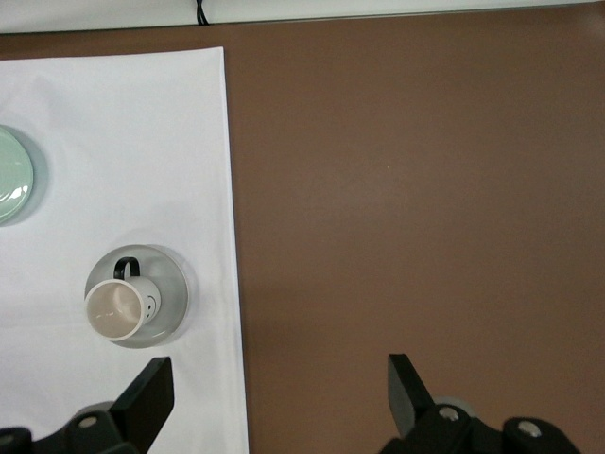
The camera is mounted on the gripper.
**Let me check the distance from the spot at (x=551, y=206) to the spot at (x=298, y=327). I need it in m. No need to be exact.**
0.51 meters

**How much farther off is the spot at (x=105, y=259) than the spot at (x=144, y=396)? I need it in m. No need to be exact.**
0.53 meters

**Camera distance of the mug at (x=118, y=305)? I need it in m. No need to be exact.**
0.63 meters

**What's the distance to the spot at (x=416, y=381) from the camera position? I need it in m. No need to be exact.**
0.12 meters

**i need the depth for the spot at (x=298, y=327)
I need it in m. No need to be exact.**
0.66 meters

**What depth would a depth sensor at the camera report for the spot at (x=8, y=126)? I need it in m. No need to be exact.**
0.66 meters

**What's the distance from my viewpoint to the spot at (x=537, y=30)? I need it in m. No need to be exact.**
0.66 meters

